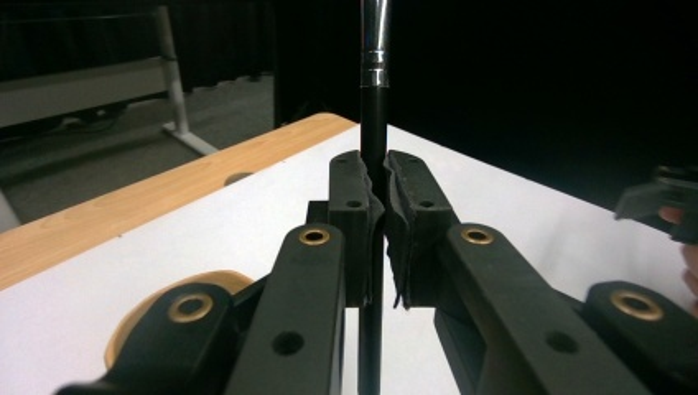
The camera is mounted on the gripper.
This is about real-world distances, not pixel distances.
Measured point to point, the point at (15, 214) and the point at (74, 137) are 0.57 m apart.
The distance from the silver ferrule at (374, 50) to the point at (116, 79) is 1.68 m.
Between the point at (43, 153) and the point at (517, 160), the distance is 1.84 m.
Measured in 3D, the distance from the point at (402, 334) to the point at (236, 125) is 1.79 m.
The camera sees the point at (116, 79) at a depth of 1.43 m.
